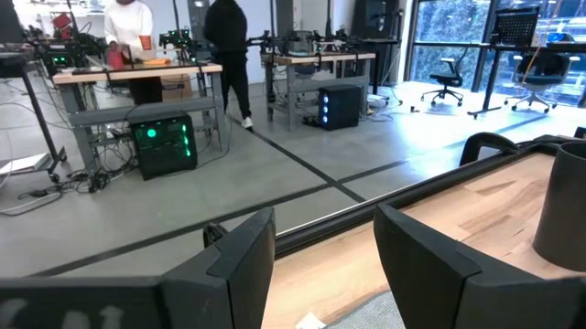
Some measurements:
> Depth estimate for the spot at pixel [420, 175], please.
I'd say 236.1 cm.
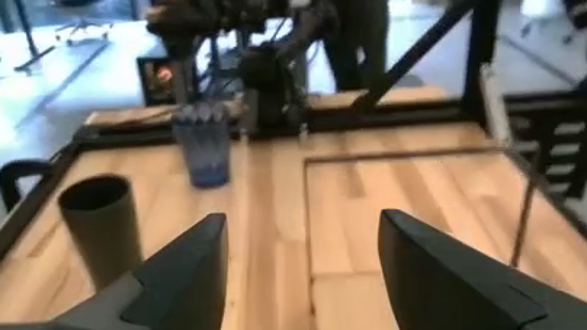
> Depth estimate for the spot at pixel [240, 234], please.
I'd say 62.9 cm.
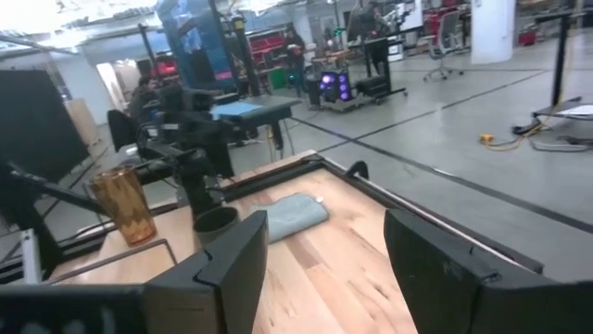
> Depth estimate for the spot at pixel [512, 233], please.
I'd say 169.6 cm.
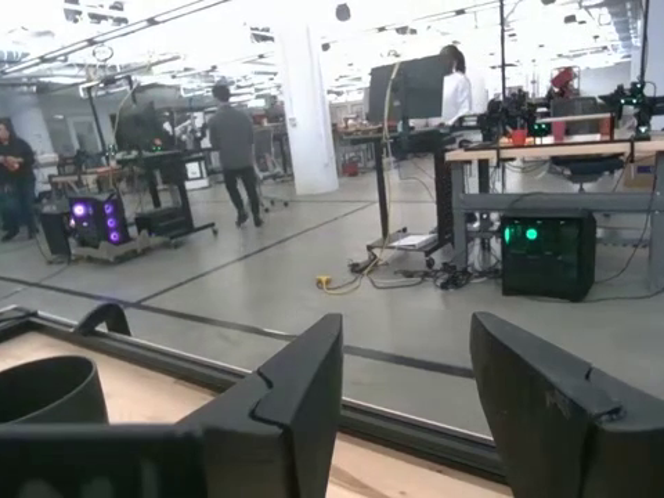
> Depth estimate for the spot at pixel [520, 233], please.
I'd say 254.2 cm.
